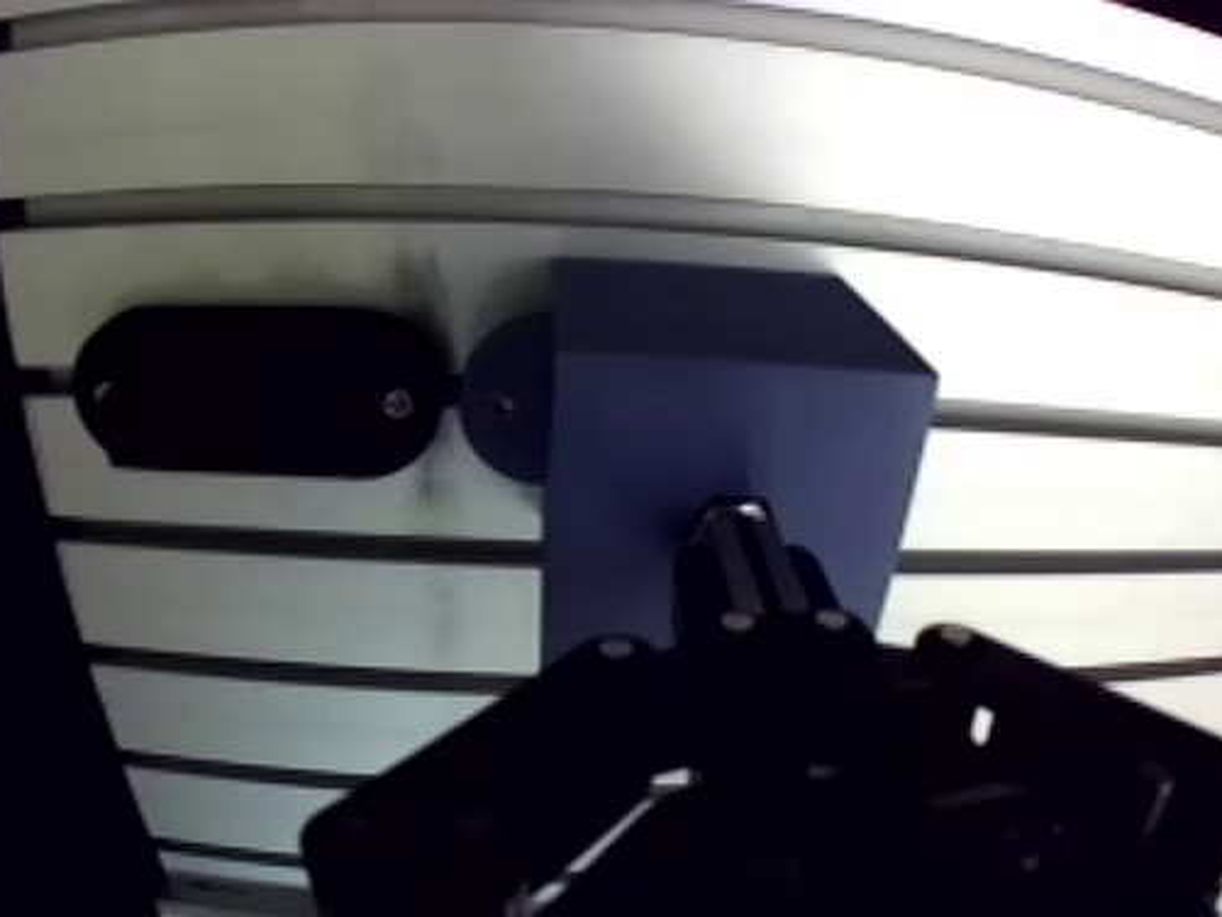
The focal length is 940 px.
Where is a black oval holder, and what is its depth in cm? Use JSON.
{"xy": [257, 391], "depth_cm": 23.1}
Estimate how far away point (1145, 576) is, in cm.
28.2
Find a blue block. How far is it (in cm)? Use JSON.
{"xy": [730, 403], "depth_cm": 17.2}
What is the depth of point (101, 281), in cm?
22.7
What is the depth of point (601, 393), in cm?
17.1
